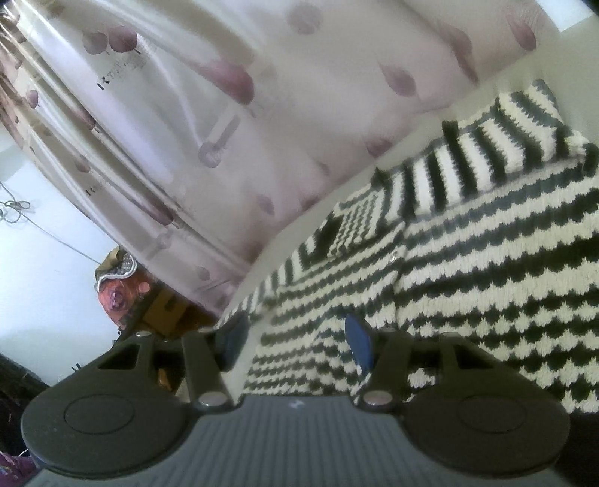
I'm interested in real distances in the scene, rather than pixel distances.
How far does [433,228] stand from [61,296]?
1837 millimetres

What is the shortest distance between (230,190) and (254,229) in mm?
152

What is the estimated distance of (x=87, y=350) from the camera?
1.272m

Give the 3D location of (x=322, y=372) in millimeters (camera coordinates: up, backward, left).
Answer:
(-113, -238, -26)

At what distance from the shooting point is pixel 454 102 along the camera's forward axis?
1.422 feet

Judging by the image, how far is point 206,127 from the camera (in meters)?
0.691

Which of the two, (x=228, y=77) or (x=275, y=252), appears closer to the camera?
(x=228, y=77)

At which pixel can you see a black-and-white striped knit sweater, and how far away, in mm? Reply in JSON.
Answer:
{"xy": [468, 254], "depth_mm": 190}

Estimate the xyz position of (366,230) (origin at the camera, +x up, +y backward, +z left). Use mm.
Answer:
(23, -359, -94)

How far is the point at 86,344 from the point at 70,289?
34.3 cm

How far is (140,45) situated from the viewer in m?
0.544

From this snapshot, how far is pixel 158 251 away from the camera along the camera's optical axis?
114.2 centimetres

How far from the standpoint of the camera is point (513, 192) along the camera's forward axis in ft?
0.588

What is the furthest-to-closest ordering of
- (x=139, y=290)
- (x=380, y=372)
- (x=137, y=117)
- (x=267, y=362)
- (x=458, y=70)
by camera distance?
1. (x=139, y=290)
2. (x=137, y=117)
3. (x=458, y=70)
4. (x=267, y=362)
5. (x=380, y=372)

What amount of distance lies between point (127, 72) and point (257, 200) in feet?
1.925

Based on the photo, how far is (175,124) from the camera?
699 millimetres

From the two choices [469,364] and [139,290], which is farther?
[139,290]

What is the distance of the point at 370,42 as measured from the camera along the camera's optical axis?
0.425 meters
